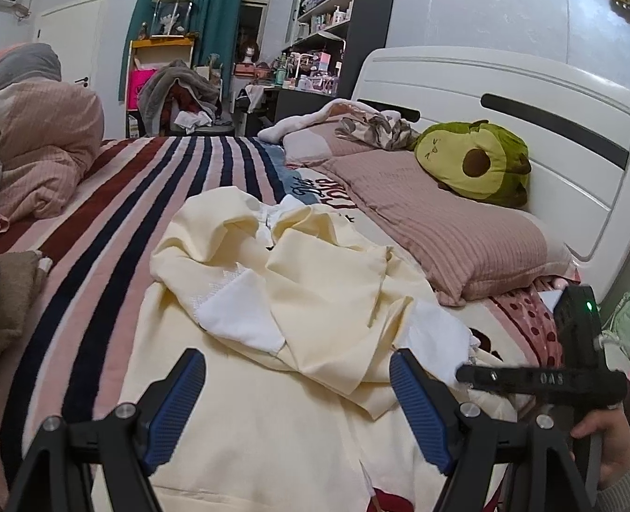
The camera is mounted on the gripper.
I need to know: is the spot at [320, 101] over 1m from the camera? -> Yes.
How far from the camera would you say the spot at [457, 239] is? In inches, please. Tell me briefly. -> The spot at [457, 239] is at a depth of 16.4in.
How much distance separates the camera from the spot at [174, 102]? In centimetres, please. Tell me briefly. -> In camera coordinates, the spot at [174, 102] has a depth of 160.8cm.
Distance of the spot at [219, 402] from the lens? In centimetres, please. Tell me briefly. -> The spot at [219, 402] appears at a camera distance of 19.4cm.
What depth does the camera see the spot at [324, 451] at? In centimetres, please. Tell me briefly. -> The spot at [324, 451] has a depth from the camera of 17.6cm.
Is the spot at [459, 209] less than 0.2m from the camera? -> No.
